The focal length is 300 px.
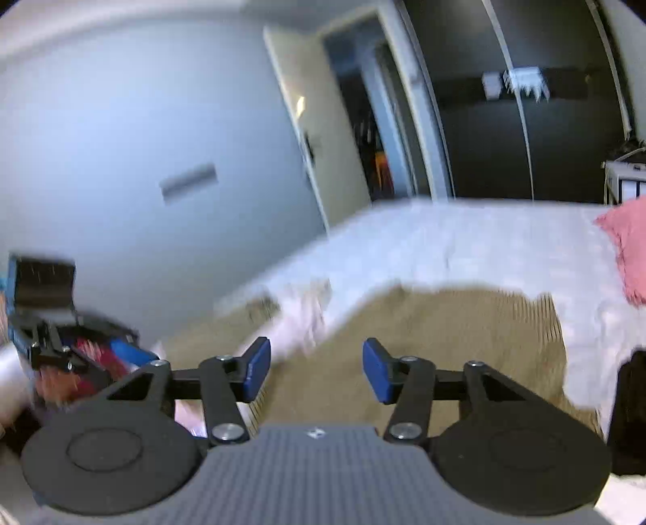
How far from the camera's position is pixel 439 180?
2.377m

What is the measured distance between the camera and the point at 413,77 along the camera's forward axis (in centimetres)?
204.4

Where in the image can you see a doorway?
(363, 121)

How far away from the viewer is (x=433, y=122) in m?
2.172

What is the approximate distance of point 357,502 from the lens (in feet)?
0.121

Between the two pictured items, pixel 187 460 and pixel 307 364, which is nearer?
pixel 187 460

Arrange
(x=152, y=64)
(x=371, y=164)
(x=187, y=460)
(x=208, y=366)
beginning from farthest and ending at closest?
(x=371, y=164) → (x=152, y=64) → (x=208, y=366) → (x=187, y=460)

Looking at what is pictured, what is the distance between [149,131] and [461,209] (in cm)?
187.7

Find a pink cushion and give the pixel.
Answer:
(625, 250)

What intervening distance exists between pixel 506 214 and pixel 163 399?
154.7 cm

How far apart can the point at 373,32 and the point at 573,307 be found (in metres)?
3.617

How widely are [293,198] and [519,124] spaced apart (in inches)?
74.06

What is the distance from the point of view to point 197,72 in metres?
1.625

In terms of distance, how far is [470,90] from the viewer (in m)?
1.850

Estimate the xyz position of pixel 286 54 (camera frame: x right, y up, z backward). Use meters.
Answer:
(-0.294, 1.810, -2.047)

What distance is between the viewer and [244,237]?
82.03 inches

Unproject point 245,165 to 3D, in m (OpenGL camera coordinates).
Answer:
(-0.548, 0.753, -2.022)

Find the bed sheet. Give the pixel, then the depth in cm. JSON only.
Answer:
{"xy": [464, 250], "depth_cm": 108.5}

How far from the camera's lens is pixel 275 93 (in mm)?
2103

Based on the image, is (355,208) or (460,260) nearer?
(460,260)
